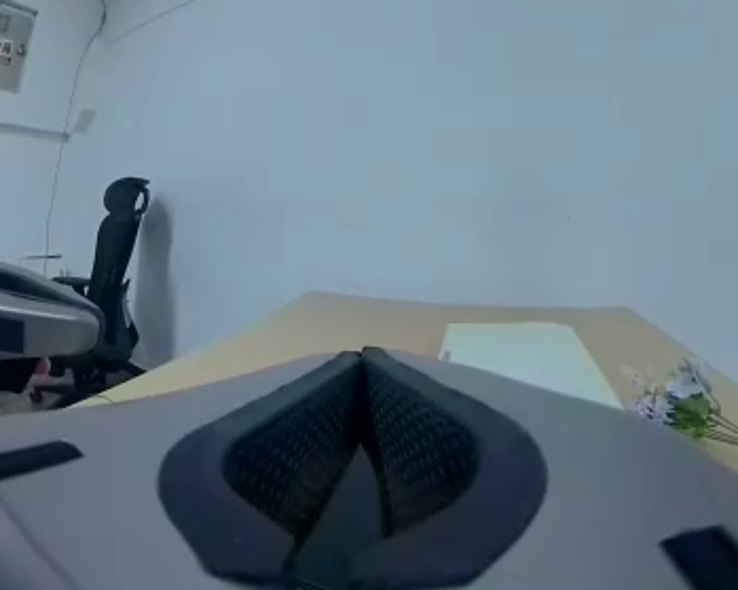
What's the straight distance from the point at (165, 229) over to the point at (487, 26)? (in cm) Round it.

163 cm

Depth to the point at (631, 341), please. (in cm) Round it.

62 cm

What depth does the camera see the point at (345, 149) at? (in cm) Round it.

101 cm

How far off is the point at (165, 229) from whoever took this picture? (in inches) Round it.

55 in

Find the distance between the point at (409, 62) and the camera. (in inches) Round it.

34 in

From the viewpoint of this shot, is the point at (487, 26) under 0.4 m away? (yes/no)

No

